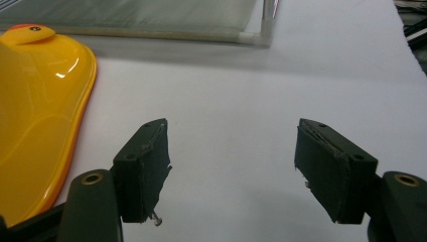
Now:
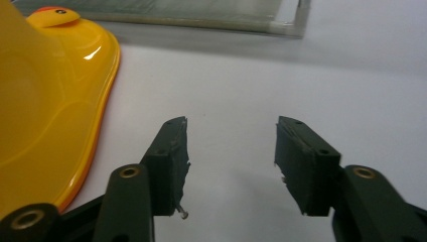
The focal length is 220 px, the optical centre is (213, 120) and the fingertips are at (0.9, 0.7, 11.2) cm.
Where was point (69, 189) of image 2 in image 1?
[44, 200]
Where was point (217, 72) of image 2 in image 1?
[190, 81]
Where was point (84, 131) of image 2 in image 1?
[59, 144]
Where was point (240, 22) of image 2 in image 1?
[211, 34]
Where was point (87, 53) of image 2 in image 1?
[62, 68]
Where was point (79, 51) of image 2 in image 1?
[54, 66]
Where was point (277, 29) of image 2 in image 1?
[246, 40]
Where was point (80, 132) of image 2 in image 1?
[54, 146]
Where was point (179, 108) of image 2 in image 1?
[156, 116]
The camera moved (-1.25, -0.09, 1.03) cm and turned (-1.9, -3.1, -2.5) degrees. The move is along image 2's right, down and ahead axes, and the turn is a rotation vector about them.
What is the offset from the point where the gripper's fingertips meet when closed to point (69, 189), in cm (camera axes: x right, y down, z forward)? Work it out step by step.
Match in image 1: (44, 200)
Lens distortion: small
Corrected for the turn = (44, 200) rotated by (1.9, 3.1, 2.5) degrees = (61, 182)
Shift in x = 61 - 69 = -8 px, too small to triangulate
Depth by eye ≈ 13.4 cm
Right of the camera = (x - centre x) * depth / focal length = (69 - 213) * 13.4 / 220 = -8.8 cm
Down from the camera = (y - centre y) * depth / focal length = (189 - 120) * 13.4 / 220 = 4.2 cm
From the fingertips = (right, down, depth) - fingertips = (-8.8, 4.2, 13.4) - (0.9, 0.7, 11.2) = (-9.7, 3.5, 2.2) cm
Between the fingers? no
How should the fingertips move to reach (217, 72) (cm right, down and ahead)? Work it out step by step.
Match in image 1: (190, 81)
Lens distortion: small
Corrected for the turn = (190, 81) rotated by (1.9, 3.1, 2.5) degrees = (204, 73)
Shift in x = 204 - 217 = -13 px
Pixels from centre = 204 - 213 = -9 px
Depth = (focal length * move right - pixels from centre * move ahead) / shift = (220 * (-1.25) - (-9) * 1.03) / (-13) = (-275 - (-9.27)) / (-13) = -265.73 / (-13) = 20.4 cm
Right of the camera = (x - centre x) * depth / focal length = (217 - 213) * 20.4 / 220 = 0.4 cm
Down from the camera = (y - centre y) * depth / focal length = (72 - 120) * 20.4 / 220 = -4.5 cm
From the fingertips = (right, down, depth) - fingertips = (0.4, -4.5, 20.4) - (0.9, 0.7, 11.2) = (-0.5, -5.2, 9.2) cm
Between the fingers? no
